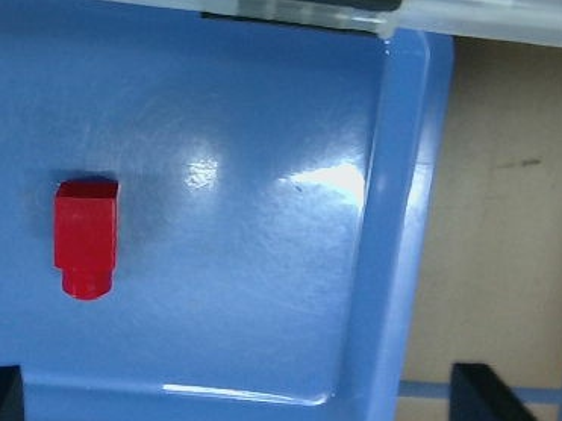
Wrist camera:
[request] Which way should the end effector shift to line up with the red block at x=85, y=203, left or right?
[A] left [B] right
[reply] A
[request] Need depth of the red block at x=85, y=203 from the camera.
[A] 35.0cm [B] 54.7cm
[reply] A
